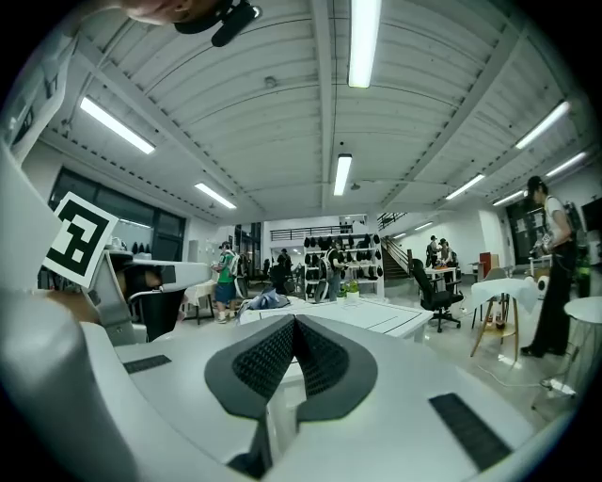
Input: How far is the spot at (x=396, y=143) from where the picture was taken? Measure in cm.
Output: ~170.6 cm.
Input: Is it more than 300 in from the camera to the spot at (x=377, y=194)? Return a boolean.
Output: False
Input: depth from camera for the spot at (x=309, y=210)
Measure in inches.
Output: ~166.7 in.
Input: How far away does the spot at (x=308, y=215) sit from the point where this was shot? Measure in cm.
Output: ~423.7 cm.
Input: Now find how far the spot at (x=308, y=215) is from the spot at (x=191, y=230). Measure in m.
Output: ~3.495 m.
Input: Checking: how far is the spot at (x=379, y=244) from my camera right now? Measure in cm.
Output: ~330.5 cm.
